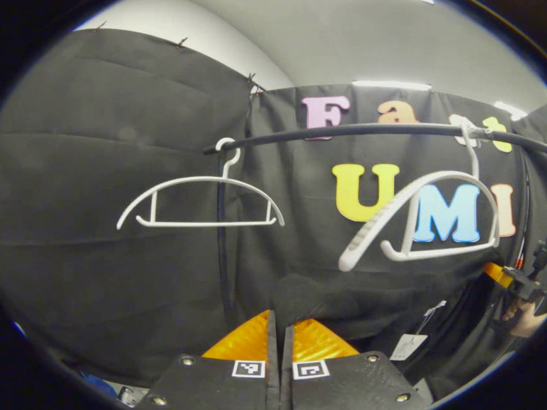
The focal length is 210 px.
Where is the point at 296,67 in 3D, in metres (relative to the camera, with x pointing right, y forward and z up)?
(0.287, 2.086, 2.048)

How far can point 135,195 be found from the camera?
643 mm

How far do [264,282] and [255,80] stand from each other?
1.55 meters

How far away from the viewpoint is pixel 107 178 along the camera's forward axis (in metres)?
0.54

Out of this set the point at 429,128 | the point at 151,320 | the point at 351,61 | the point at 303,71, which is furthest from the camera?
the point at 303,71

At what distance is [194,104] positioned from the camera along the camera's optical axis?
851 mm

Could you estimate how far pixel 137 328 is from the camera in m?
0.57

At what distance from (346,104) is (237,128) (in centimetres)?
66.2

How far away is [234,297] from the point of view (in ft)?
3.58

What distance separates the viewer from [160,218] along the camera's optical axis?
2.433 feet

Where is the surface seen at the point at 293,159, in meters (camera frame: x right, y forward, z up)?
(0.108, 1.075, 0.281)

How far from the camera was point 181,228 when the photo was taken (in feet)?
2.71

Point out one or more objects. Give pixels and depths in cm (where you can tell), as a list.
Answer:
- black garment (380, 301)
- black rail (380, 129): 24.4 cm

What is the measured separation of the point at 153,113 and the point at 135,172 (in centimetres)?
30.0

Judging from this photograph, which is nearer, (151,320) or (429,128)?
(429,128)

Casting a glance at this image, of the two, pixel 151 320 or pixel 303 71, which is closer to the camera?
pixel 151 320

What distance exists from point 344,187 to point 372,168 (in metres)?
0.19

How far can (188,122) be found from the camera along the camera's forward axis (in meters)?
0.83
